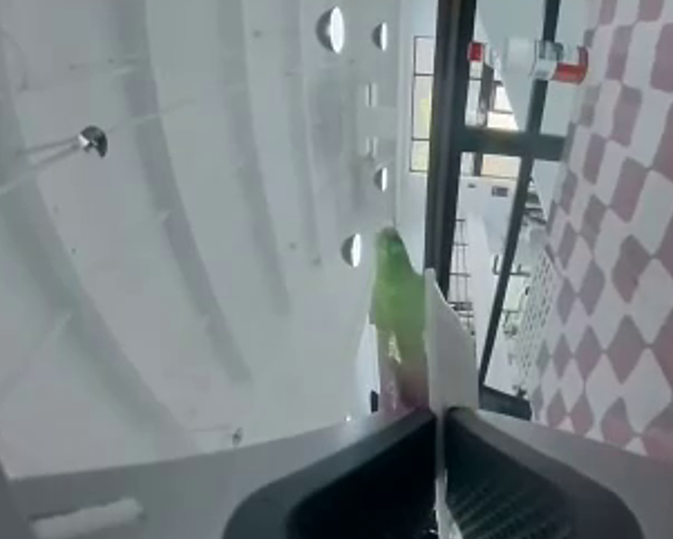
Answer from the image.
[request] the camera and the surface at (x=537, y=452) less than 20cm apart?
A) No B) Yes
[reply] B
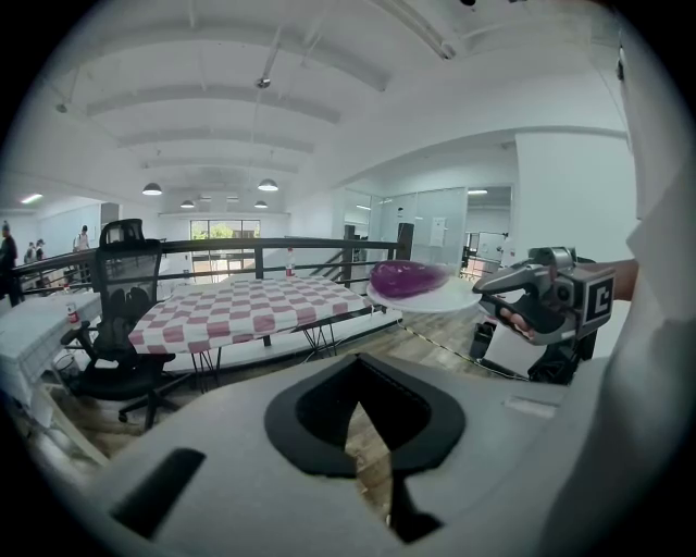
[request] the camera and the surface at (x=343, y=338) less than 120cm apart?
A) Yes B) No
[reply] B
